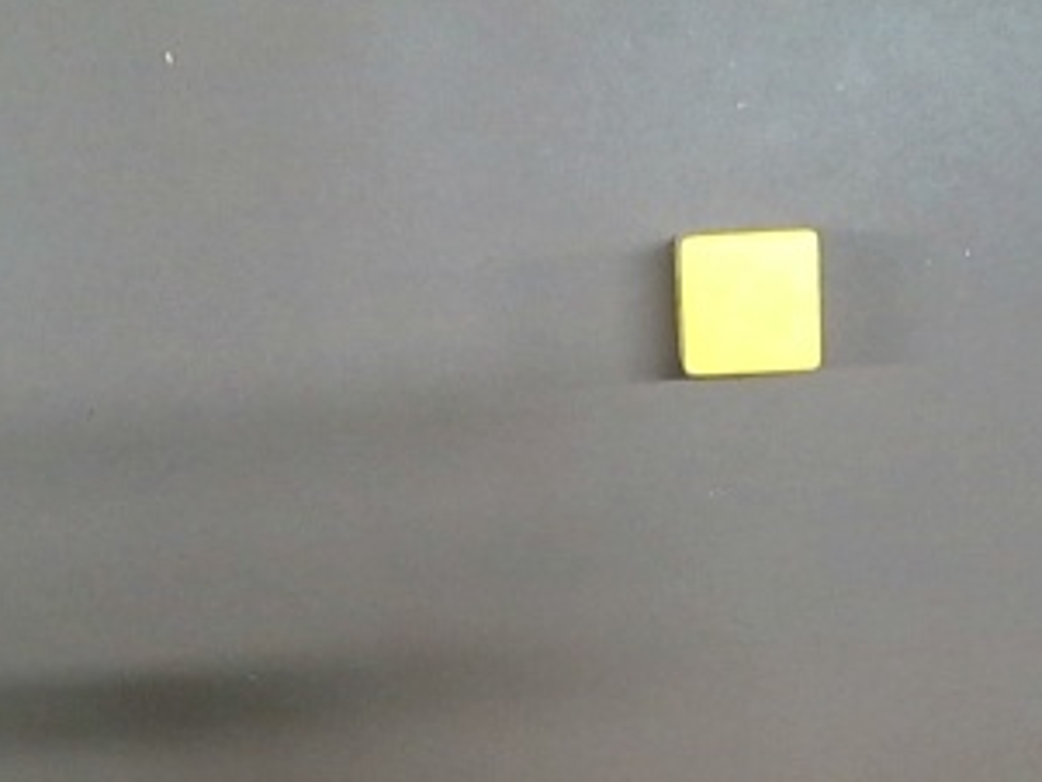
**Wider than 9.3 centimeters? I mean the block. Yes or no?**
no

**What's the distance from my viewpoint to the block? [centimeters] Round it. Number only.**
48

